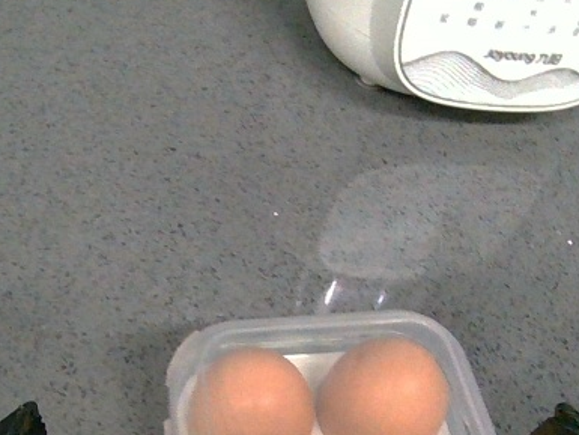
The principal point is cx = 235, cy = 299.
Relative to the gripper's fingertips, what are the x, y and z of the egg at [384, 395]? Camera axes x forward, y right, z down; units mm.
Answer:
[90, 38, 9]
